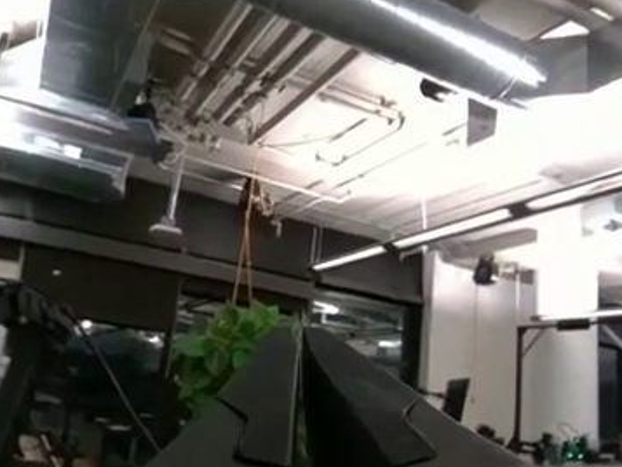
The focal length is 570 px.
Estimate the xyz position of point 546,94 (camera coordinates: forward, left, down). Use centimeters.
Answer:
(290.7, -113.2, -66.8)

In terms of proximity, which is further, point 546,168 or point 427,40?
point 546,168

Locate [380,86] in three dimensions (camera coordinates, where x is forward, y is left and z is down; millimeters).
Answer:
(3658, -424, -915)

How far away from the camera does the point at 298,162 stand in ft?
14.91

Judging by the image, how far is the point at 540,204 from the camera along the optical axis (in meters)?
4.14

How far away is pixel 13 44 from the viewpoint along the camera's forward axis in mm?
3354

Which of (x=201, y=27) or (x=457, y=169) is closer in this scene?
(x=201, y=27)

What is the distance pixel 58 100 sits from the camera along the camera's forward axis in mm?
3695

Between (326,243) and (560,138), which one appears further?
(326,243)

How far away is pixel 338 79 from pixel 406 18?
1.21 m

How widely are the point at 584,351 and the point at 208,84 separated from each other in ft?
11.40

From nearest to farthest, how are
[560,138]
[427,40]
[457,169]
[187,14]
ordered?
1. [427,40]
2. [187,14]
3. [560,138]
4. [457,169]

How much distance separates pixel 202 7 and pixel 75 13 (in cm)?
67.3

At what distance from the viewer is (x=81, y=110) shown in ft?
12.37

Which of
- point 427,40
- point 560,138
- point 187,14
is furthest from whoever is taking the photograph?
point 560,138

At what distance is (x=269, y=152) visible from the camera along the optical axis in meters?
4.47

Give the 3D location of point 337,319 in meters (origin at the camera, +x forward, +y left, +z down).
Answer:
(5.312, -0.230, 0.806)

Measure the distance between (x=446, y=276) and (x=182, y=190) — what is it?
99.99 inches

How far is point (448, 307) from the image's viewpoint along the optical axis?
17.174 ft

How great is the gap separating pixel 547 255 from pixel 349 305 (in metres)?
1.77

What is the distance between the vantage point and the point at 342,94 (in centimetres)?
376.4

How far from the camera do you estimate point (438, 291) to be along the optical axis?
526.7 cm

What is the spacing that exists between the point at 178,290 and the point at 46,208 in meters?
1.31
